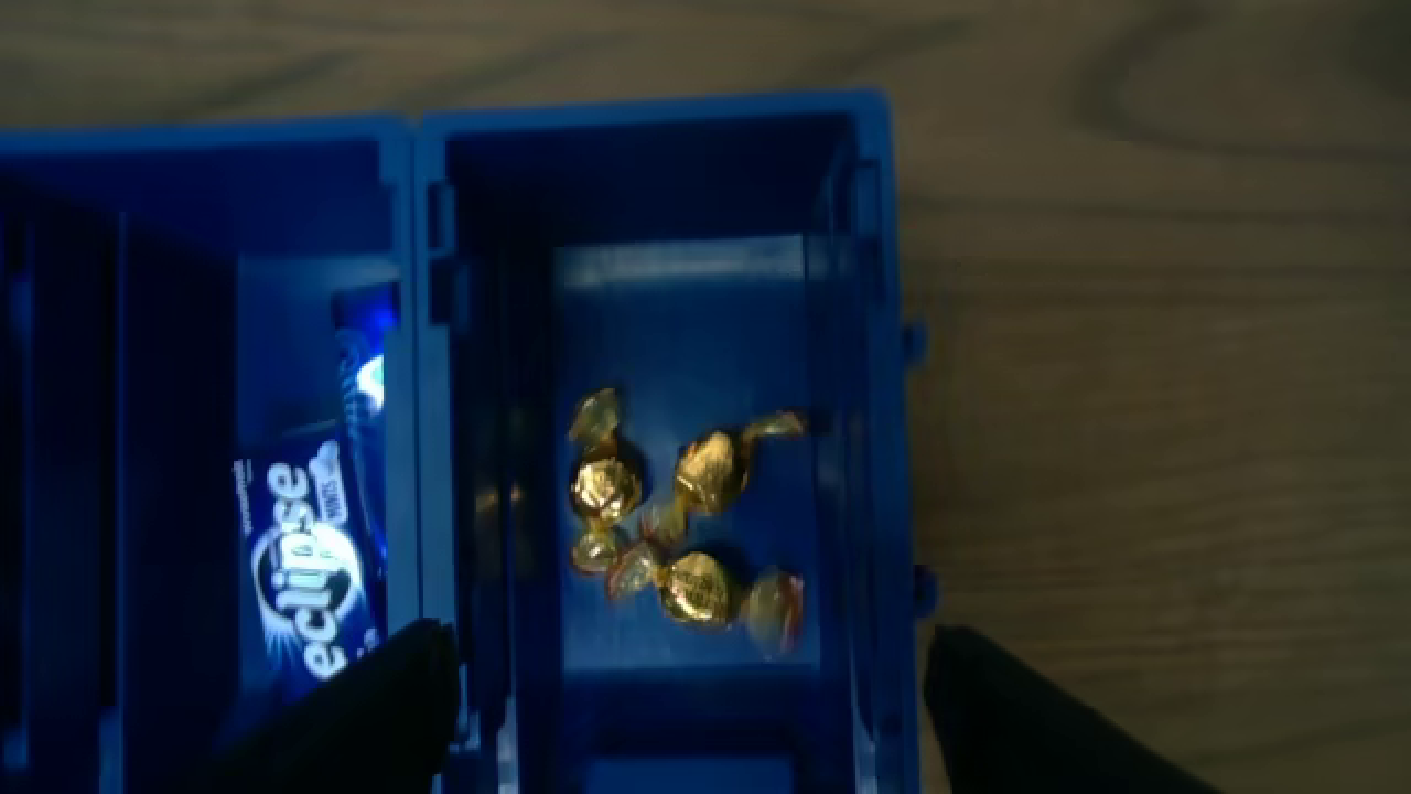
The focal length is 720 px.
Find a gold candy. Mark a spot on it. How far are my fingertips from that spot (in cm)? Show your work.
Where the fingertips would meet: at (703, 626), depth ≈ 9.9 cm
Gold candy: at (772, 614), depth ≈ 22.1 cm
Forward = object depth - fingertip depth = 22.1 - 9.9 = 12.2 cm
Right of the fingertips ≈ 2.1 cm
Down from the fingertips ≈ 3.4 cm
Total distance = √(forward² + right² + down²) = √(12.2² + 2.1² + 3.4²) = 12.8 cm
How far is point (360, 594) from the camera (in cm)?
20.0
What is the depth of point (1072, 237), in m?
0.23
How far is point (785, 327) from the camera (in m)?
0.23
